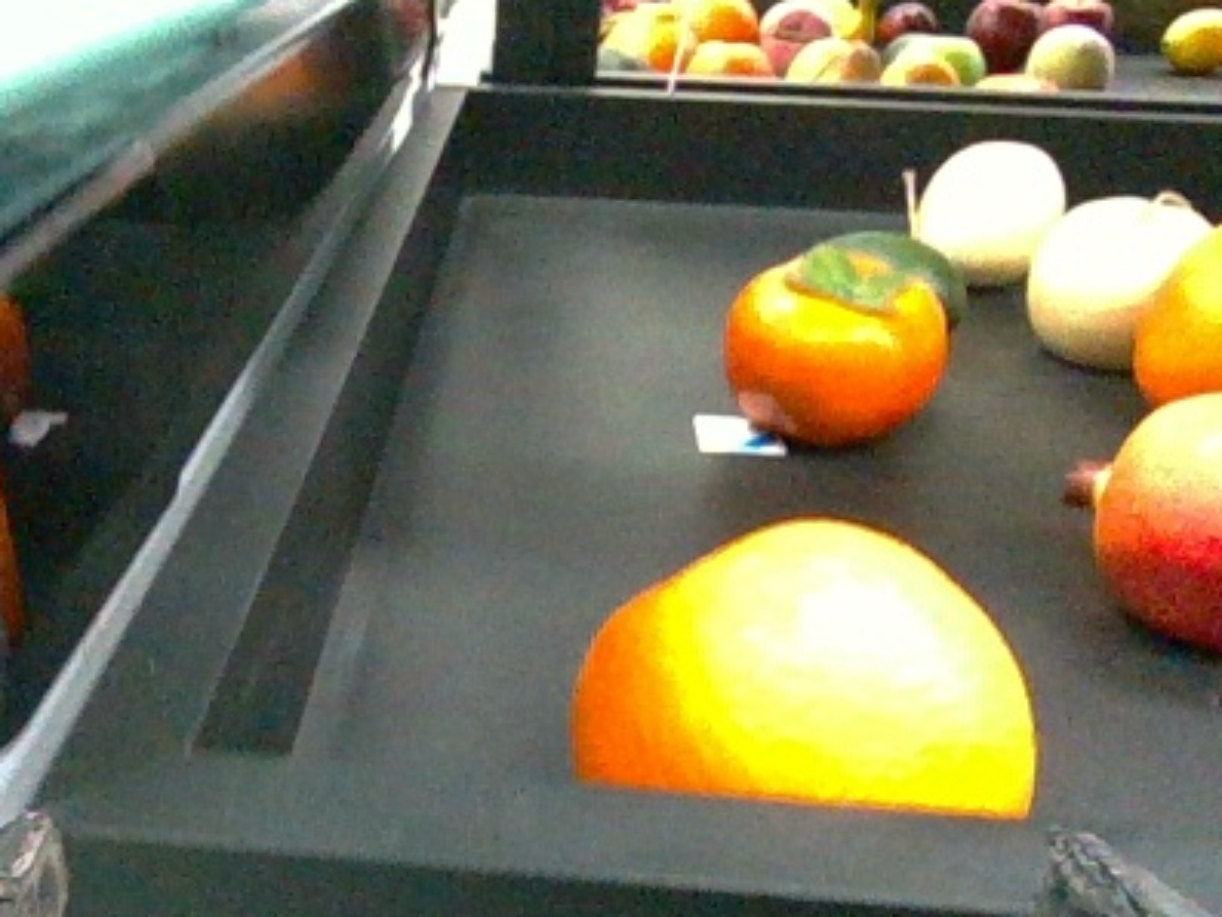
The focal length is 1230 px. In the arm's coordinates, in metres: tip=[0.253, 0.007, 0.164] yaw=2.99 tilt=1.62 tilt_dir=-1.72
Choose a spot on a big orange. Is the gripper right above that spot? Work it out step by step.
Big orange: at (807, 672)
Going straight down, the gripper lands: below the picture
Gap right in the picture ≈ 0.058 m
Gap up in the picture ≈ 0.107 m
Picture right, in the arm's axes = (cos(yaw), sin(yaw)) = (cos(2.99), sin(2.99)) = (-0.989, 0.151)
Picture up, in the arm's axes = (-sin(yaw), cos(yaw)) = (-0.151, -0.989)
Move = gap right × picture right + gap up × picture up = 0.058 × (-0.989, 0.151) + 0.107 × (-0.151, -0.989) = (-0.074, -0.097) m
New position = tip + move = (0.253, 0.007) + (-0.074, -0.097) = (0.179, -0.090) m
Length of the move = √((-0.074)² + (-0.097)²) = 0.122 m
Lined up (within 0.02 m)? 0.122 ≥ 0.02, so no
